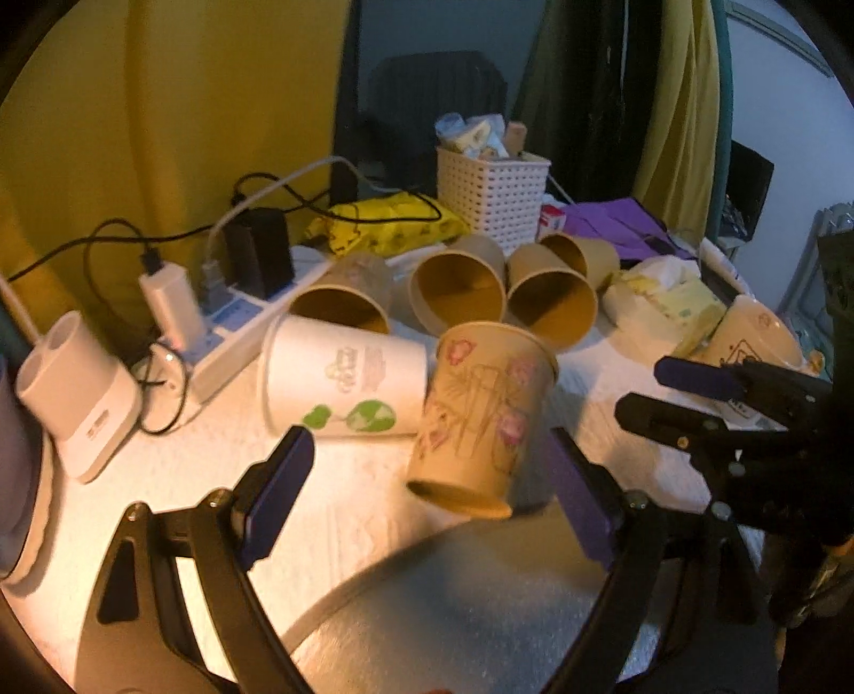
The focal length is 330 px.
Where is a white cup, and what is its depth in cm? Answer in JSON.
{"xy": [341, 385], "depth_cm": 15.4}
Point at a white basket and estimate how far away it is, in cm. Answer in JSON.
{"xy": [491, 192], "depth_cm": 29.4}
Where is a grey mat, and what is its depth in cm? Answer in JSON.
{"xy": [454, 603], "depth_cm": 11.8}
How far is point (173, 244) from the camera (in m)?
0.187
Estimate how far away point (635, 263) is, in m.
0.324
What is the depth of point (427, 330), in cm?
25.8
